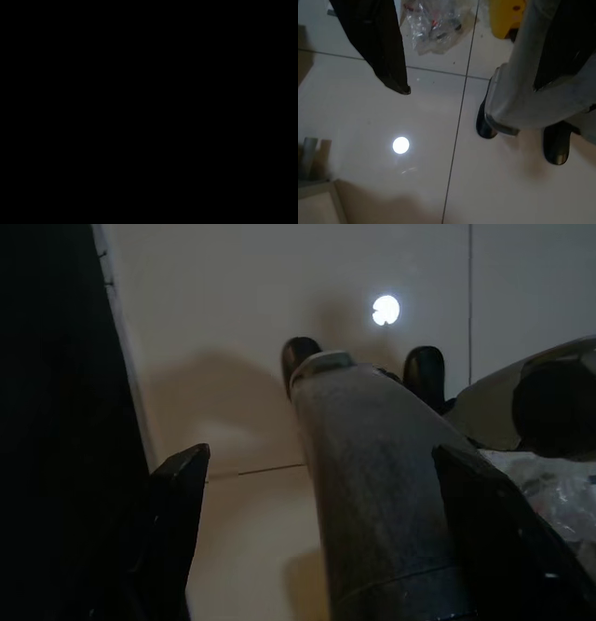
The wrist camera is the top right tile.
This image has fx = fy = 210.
The range from the camera to the spot at (300, 0) is 27 inches.
The distance between the camera and the spot at (437, 51) comes out to 26 inches.
The spot at (420, 97) has a depth from the camera of 25 inches.
